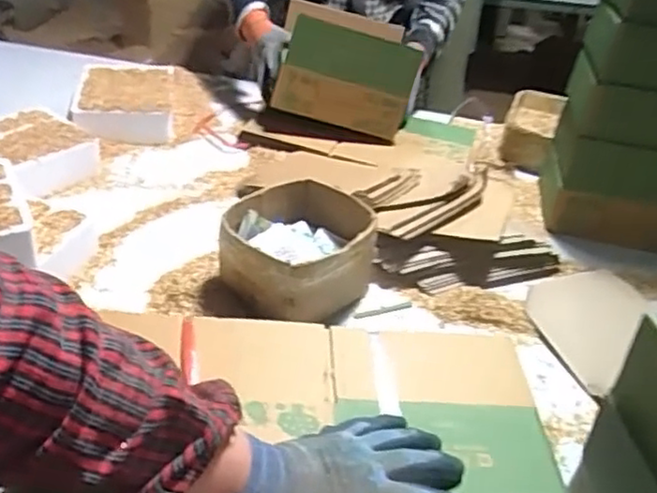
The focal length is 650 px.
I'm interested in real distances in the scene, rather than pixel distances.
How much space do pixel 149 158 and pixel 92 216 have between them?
25.0cm

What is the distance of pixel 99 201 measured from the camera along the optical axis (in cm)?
106.7

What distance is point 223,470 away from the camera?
428mm

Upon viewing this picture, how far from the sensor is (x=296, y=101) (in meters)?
1.228

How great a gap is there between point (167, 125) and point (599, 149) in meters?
0.759

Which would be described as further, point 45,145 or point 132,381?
point 45,145

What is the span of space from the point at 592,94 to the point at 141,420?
2.888 feet

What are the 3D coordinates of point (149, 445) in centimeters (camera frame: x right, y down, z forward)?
(-11.1, 12.3, 39.9)

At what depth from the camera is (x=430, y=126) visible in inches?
56.35

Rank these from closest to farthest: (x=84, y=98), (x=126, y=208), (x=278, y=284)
1. (x=278, y=284)
2. (x=126, y=208)
3. (x=84, y=98)

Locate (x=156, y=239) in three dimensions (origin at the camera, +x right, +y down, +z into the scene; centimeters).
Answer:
(-27.1, -1.1, 101.4)

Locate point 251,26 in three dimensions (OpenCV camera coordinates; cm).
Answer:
(-15.7, -44.7, 132.4)

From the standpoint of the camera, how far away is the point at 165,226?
105.1 cm

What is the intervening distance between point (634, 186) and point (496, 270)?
0.928 ft

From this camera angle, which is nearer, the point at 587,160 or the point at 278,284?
the point at 278,284

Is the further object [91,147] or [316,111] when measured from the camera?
[316,111]

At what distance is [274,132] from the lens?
1279mm

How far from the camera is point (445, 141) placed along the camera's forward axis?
1.361 meters

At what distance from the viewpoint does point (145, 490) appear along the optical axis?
400mm

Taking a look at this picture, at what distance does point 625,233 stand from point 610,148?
15.8 cm

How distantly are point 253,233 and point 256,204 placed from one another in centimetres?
4.3

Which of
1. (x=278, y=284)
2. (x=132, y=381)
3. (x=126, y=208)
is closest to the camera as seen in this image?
(x=132, y=381)

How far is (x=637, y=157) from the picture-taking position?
3.449 feet
